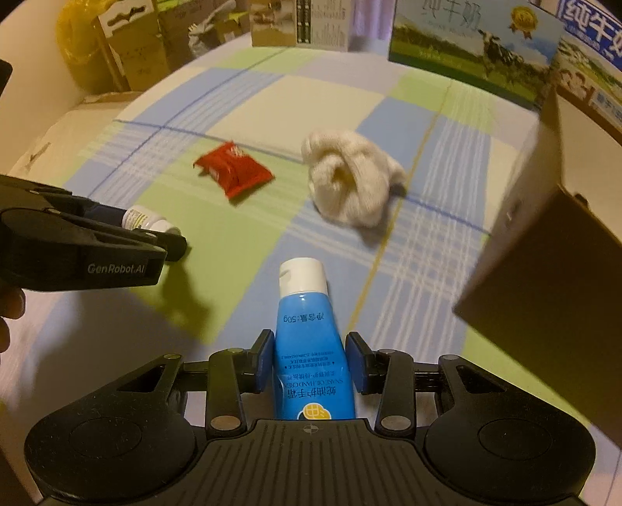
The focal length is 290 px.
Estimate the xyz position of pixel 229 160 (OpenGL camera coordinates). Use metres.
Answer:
(-0.068, 0.090, -0.225)

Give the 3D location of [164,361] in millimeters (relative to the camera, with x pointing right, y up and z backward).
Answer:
(-47, -30, -82)

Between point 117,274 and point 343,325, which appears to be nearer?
point 117,274

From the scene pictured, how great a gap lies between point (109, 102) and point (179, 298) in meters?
1.344

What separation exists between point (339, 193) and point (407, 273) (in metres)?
0.073

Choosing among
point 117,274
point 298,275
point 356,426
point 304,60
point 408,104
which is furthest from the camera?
point 304,60

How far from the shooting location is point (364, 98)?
317 millimetres

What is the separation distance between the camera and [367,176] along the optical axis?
0.172 m

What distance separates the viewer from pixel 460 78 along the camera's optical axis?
0.366 m

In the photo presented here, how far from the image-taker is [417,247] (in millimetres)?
206

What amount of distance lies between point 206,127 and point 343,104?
6.37 inches

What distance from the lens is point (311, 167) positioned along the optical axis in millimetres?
206

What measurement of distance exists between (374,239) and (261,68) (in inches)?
13.77

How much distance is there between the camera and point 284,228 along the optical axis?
0.706 ft

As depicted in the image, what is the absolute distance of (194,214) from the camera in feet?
0.730

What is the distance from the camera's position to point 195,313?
0.180 meters

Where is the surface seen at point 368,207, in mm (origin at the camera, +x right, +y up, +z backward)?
(36, 38, -176)

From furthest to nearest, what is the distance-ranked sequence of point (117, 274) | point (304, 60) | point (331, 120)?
point (304, 60) → point (331, 120) → point (117, 274)

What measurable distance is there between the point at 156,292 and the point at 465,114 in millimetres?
409

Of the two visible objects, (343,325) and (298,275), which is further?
(343,325)

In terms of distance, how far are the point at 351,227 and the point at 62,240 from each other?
0.606 feet

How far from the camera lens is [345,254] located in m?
0.203
